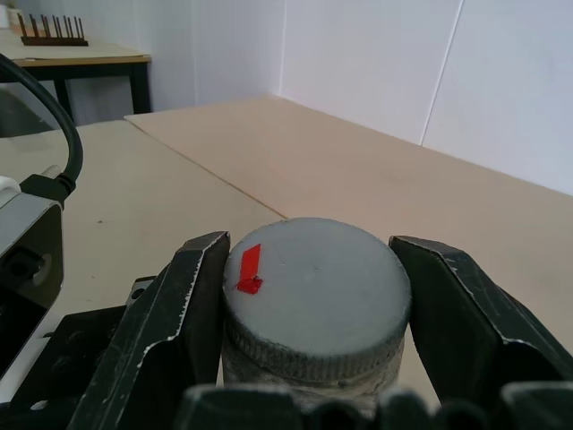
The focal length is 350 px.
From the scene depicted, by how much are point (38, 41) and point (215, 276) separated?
52.60 inches

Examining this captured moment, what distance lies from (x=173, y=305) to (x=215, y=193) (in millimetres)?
385

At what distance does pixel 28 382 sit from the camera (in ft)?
0.387

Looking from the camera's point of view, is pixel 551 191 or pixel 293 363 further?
pixel 551 191

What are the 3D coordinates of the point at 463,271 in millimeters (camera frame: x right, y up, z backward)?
(36, -11, -71)

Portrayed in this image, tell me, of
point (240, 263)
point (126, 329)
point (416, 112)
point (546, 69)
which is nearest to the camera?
point (126, 329)

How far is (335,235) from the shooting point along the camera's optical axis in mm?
97

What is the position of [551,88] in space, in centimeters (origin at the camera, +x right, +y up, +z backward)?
(40.6, 19.2, -52.7)

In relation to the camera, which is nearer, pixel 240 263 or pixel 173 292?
pixel 173 292

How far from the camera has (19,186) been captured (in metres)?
0.103

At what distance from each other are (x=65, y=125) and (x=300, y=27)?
769 mm

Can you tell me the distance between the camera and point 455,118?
63.0 centimetres

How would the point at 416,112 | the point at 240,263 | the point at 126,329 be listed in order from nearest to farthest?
1. the point at 126,329
2. the point at 240,263
3. the point at 416,112

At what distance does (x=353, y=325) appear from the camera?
0.240 ft

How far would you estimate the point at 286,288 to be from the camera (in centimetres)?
8.1

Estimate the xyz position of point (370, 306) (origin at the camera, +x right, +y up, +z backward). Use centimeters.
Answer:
(1.9, -2.0, -7.7)

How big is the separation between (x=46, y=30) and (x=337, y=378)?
4.486 ft

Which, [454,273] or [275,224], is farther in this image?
[275,224]

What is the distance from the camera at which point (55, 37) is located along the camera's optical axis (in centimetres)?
113.0

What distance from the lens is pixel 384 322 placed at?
0.074 m

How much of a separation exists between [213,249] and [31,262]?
0.198 ft

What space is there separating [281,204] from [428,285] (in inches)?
13.94

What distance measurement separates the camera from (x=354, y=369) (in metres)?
0.071
